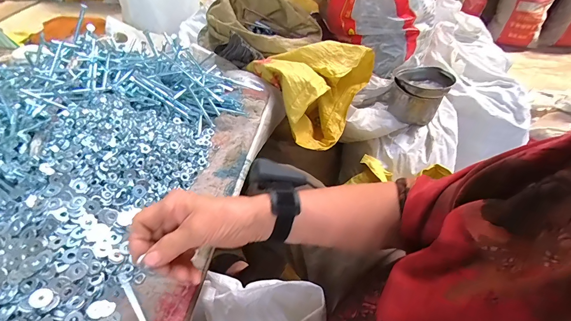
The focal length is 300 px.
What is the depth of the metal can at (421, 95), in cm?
84.8
